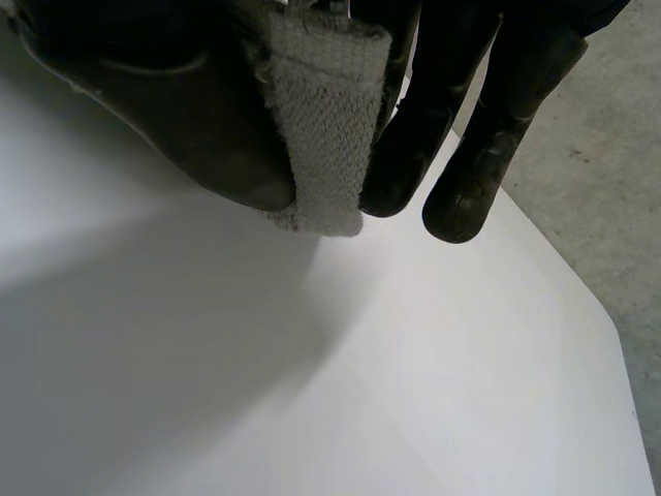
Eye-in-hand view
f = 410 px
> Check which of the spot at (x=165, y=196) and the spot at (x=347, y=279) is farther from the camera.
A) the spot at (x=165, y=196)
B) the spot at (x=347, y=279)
B) the spot at (x=347, y=279)
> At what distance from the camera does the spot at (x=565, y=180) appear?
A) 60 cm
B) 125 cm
A) 60 cm
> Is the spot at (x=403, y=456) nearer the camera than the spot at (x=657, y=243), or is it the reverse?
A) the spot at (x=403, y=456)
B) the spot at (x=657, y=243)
A) the spot at (x=403, y=456)
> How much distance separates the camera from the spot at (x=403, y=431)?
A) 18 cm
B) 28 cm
A) 18 cm
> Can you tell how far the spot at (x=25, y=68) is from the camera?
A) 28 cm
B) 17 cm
B) 17 cm
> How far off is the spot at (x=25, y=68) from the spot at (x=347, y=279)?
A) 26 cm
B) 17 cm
B) 17 cm
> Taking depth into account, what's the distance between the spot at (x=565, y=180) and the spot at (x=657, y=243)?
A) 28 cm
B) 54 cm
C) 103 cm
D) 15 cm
D) 15 cm
